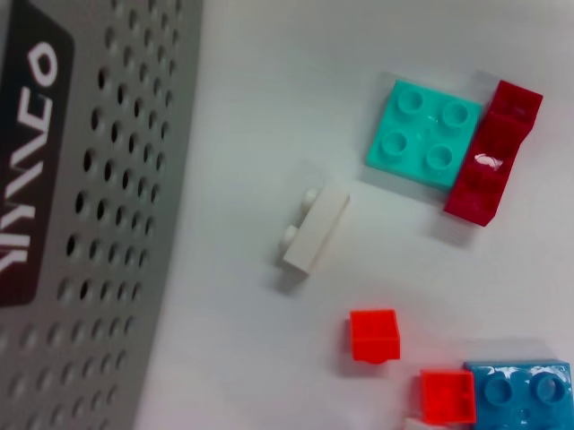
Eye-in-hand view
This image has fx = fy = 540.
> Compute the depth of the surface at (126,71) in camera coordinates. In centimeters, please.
about 14.3 centimeters
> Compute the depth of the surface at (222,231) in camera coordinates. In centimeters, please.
about 20.5 centimeters
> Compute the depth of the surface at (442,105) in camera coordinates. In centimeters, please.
about 19.2 centimeters
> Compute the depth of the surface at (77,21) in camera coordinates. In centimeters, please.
about 11.9 centimeters
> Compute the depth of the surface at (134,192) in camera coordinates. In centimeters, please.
about 15.4 centimeters
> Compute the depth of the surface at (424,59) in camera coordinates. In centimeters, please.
about 20.4 centimeters
